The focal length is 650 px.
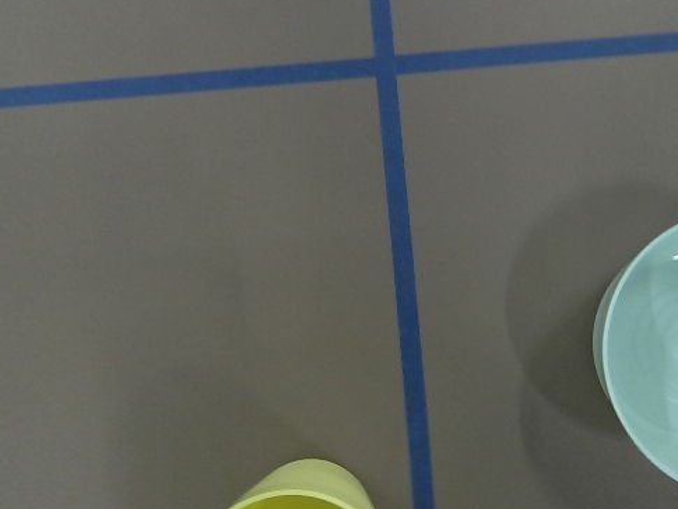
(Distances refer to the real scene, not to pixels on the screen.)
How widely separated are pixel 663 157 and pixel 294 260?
18.5cm

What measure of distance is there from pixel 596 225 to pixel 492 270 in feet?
0.18

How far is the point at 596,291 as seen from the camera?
0.30 m

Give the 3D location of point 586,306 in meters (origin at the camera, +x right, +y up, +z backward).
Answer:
(0.118, -0.025, -0.305)

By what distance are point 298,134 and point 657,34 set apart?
18.3cm

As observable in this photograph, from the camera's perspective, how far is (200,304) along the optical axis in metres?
0.31

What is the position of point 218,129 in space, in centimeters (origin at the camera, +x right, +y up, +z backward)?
(-5.8, 6.1, -31.7)

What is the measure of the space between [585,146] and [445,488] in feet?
0.58

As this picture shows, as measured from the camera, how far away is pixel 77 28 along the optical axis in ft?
1.06

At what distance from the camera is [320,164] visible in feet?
1.03

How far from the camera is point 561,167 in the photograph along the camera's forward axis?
12.14 inches

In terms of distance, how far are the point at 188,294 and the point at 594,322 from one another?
7.60 inches

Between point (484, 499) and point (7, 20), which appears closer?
point (484, 499)

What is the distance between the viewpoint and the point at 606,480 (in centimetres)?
30.1

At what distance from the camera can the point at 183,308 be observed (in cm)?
31.3

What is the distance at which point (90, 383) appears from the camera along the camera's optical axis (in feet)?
1.03

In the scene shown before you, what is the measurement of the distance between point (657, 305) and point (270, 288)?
0.18 metres

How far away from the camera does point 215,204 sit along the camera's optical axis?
1.034ft

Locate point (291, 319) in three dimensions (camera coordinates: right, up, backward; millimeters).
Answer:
(-22, -31, -311)
